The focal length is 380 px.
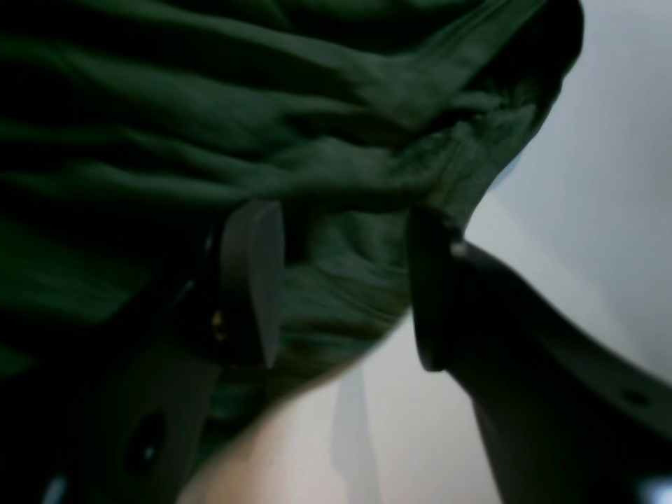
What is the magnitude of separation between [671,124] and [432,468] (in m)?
0.308

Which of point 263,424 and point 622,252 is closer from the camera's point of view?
point 263,424

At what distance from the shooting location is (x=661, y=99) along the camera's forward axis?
28.4 centimetres

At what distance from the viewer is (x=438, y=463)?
196 mm

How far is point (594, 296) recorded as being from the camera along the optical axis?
23.8 centimetres

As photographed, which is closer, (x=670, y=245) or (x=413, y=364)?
(x=413, y=364)

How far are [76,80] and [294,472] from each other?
18.4 cm

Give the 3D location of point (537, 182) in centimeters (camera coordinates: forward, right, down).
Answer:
(23.0, 12.2, -4.2)

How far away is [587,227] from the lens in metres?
0.243

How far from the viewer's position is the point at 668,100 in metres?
0.288

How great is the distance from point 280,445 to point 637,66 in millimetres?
347

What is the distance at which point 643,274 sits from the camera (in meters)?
0.259

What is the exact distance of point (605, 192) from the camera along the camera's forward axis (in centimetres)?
25.3

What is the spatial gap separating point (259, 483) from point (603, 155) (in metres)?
0.285

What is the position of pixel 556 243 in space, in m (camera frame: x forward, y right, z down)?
(0.231, 0.134, -0.005)

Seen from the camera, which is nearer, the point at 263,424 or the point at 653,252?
the point at 263,424

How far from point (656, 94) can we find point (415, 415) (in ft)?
0.979

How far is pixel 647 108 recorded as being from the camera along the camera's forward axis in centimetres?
27.7

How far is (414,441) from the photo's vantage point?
19.2cm

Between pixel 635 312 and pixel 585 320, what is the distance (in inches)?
2.00

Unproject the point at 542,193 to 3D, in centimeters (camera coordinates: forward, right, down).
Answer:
(23.0, 12.5, -3.5)
